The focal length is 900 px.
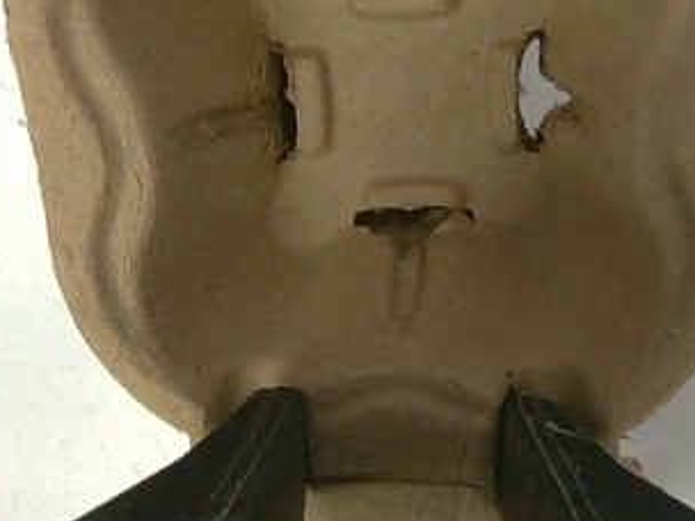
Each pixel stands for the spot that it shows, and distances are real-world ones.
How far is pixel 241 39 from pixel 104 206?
0.04 m

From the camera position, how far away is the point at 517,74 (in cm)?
14.8

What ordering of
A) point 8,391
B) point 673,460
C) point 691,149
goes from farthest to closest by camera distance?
1. point 8,391
2. point 673,460
3. point 691,149

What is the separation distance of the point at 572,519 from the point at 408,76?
80 mm

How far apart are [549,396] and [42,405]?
0.582 ft

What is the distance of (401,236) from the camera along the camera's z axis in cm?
15.6

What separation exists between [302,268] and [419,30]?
4.4 centimetres

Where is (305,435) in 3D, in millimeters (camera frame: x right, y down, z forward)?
(-6, 26, 137)

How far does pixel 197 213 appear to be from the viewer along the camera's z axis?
143 mm

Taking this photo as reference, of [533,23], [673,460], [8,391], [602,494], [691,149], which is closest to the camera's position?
[602,494]

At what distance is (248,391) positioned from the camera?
5.60 inches

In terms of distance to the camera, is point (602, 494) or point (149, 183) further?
point (149, 183)

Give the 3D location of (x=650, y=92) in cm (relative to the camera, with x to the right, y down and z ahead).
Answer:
(4.1, -2.3, 11.8)

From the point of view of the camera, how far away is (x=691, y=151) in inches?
4.67

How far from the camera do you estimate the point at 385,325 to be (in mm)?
143

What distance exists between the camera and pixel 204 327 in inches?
5.67

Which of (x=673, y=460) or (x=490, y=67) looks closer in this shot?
(x=490, y=67)

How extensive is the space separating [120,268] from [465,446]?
0.190 feet

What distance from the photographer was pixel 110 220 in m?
0.13

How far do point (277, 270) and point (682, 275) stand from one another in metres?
0.07

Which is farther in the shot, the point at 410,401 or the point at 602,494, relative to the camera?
the point at 410,401

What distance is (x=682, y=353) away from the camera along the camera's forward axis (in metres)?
0.13

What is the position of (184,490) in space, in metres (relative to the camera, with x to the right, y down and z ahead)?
(-0.017, 0.024, 0.096)
